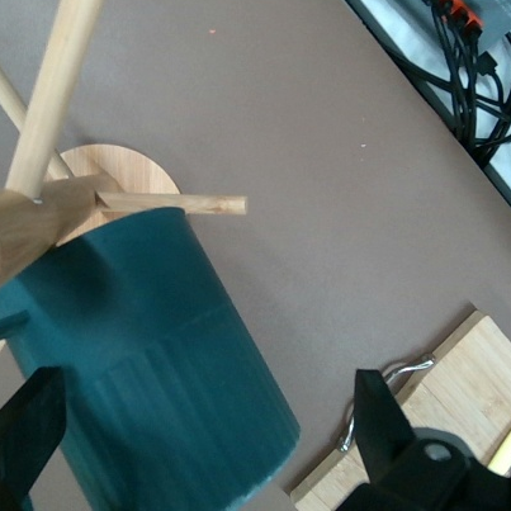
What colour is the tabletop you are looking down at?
The tabletop is a greyish brown.
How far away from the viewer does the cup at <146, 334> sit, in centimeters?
Close to 15.2 cm.
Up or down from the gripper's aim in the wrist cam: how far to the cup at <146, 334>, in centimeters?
Move 2.5 cm up.
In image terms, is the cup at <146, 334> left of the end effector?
yes
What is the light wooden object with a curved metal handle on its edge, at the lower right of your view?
It looks like a wooden board with a metal handle.
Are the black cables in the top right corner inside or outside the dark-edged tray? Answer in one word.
Inside
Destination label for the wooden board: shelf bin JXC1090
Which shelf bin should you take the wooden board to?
Shelf bin JXC1090
